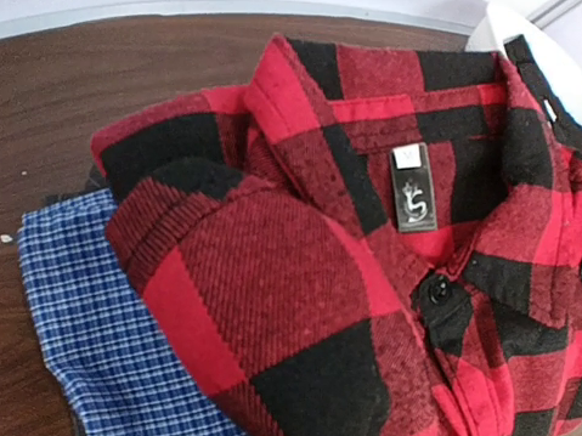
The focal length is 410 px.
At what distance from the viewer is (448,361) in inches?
5.46

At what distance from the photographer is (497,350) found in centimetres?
14.5

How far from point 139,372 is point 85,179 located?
0.485ft

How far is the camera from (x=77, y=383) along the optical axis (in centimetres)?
16.8

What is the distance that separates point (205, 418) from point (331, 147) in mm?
149

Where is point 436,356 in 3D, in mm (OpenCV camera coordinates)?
(54, 51, 138)

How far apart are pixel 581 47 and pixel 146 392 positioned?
0.78m

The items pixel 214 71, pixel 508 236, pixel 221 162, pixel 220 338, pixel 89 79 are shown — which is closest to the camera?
pixel 220 338

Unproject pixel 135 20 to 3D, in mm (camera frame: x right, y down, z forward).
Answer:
(-141, -178, 322)

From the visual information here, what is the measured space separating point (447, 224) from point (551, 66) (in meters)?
0.57

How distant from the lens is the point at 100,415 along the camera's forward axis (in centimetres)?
16.5

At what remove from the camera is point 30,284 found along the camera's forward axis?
0.18 metres

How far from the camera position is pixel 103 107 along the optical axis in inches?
11.27

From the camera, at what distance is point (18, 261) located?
22.9 cm

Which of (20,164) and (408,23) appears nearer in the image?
(20,164)

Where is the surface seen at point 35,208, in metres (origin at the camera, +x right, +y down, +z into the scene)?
(-0.175, -0.010, 0.244)

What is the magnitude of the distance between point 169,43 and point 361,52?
23.3 cm

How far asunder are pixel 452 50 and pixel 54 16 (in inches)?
19.06

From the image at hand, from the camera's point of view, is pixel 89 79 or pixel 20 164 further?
pixel 89 79

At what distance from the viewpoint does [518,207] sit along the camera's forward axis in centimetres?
15.3

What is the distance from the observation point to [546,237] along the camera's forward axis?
0.505 feet

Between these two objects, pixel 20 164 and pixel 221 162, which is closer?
pixel 221 162

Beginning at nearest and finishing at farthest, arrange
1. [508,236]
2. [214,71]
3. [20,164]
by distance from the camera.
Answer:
[508,236] → [20,164] → [214,71]
